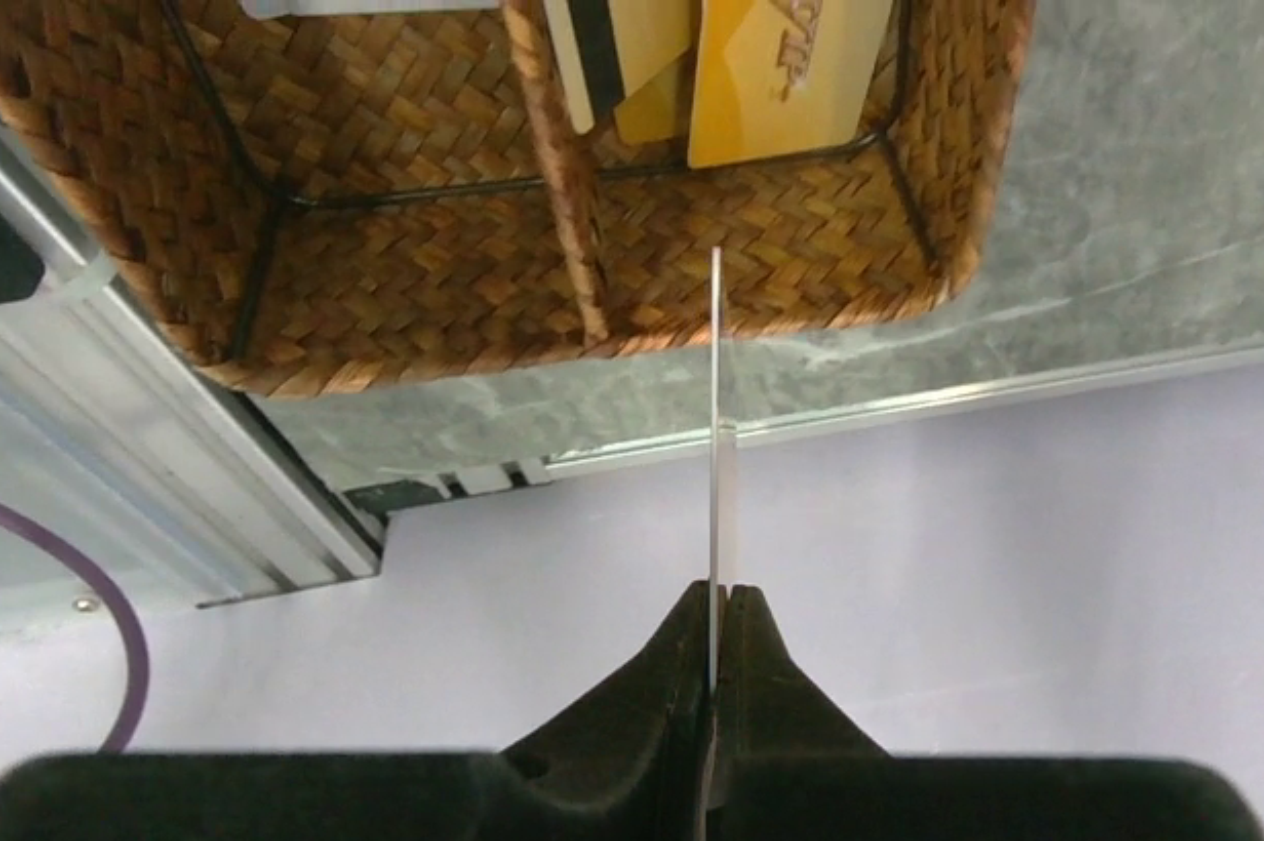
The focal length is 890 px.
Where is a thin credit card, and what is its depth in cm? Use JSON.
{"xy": [786, 50], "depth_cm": 23.2}
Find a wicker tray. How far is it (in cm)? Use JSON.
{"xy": [358, 210], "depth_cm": 26.2}
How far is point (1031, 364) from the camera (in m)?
0.366
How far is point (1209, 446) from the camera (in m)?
0.408
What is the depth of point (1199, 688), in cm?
34.4
